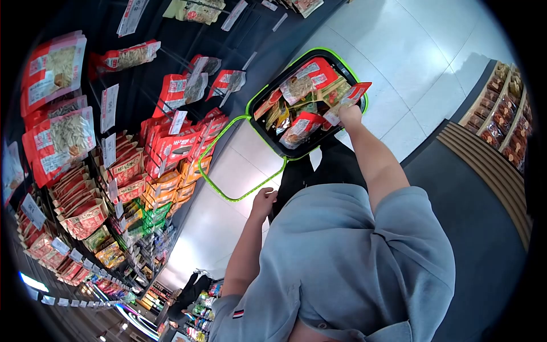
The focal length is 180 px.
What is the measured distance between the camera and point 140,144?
687mm

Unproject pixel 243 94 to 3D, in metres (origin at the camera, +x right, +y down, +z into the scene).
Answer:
(-0.171, -0.511, 1.040)

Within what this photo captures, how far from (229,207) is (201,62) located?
1.632 m

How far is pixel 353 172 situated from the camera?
539mm

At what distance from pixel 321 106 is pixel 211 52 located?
698 millimetres

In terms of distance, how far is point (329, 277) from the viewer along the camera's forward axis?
0.631 ft

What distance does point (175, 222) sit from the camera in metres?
2.039

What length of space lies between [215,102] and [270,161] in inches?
23.49

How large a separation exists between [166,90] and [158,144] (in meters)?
0.250

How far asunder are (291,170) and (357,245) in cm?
74.2

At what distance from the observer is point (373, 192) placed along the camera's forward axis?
31.3cm

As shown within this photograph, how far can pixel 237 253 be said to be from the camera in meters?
0.437

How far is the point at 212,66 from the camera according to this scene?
35.61 inches

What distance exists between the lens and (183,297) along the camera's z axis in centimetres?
218.0

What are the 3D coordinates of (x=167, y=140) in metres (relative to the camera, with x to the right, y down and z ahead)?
(-0.461, -0.148, 0.681)

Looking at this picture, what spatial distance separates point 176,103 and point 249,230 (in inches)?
23.34

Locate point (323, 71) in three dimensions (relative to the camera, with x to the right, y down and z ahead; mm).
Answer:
(217, -421, 604)

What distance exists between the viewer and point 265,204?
55.2 cm
